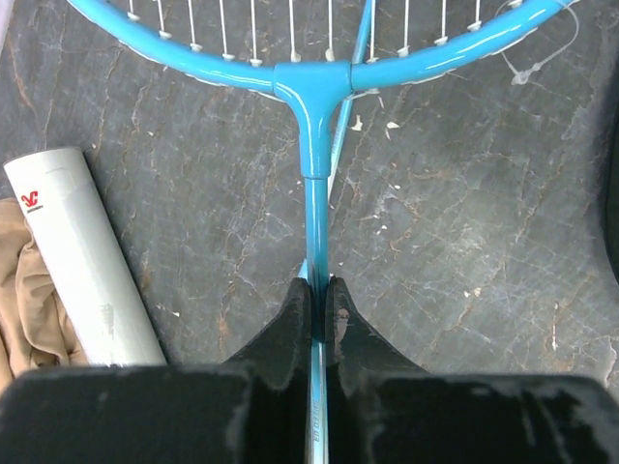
In this image, the depth of the point at column 498, row 155 is roughly 10.2 inches.
From where the picture was taken, the point at column 119, row 23 is about 4.6 inches away.
The range from the camera to the point at column 507, row 244 is 10.6 inches.
Comparing how far the point at column 10, row 279 and the point at column 610, row 340 are from the camera, the nearer is the point at column 610, row 340.
The distance from the camera to the point at column 262, row 250 is 14.2 inches.
